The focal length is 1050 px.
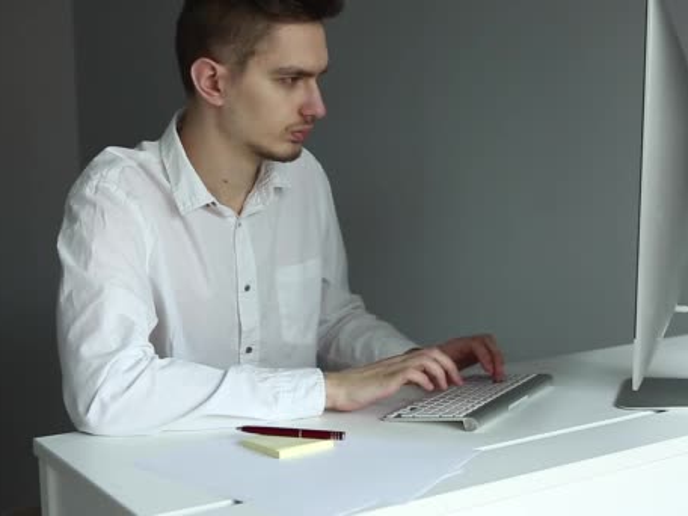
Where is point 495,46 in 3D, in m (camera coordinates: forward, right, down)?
(2.34, 0.34, -0.47)

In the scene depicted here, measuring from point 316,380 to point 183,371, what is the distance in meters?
0.16

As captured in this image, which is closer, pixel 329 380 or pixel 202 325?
pixel 329 380

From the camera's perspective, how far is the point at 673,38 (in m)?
1.20

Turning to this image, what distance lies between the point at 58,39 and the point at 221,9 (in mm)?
2635

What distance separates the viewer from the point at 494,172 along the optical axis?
93.2 inches

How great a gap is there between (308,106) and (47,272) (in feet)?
8.55

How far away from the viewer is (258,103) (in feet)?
5.30

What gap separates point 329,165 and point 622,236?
969 millimetres

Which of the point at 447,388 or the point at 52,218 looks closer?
the point at 447,388

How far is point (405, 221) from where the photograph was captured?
2588 millimetres

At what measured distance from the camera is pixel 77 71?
162 inches

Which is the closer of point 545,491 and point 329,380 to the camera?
point 545,491

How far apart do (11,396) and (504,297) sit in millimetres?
2172

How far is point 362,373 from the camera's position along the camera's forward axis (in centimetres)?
129

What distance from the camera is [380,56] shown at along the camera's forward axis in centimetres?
264

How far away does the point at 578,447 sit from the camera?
3.54ft

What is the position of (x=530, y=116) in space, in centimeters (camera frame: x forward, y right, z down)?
(228, 41, -31)

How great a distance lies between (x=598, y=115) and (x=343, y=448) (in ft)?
4.15

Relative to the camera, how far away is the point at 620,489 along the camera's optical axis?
3.46 feet

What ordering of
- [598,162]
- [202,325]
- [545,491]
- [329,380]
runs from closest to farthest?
[545,491]
[329,380]
[202,325]
[598,162]

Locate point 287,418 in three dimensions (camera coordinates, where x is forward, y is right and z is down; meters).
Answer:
(1.25, -0.07, 0.19)

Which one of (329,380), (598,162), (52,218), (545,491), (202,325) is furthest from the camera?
(52,218)
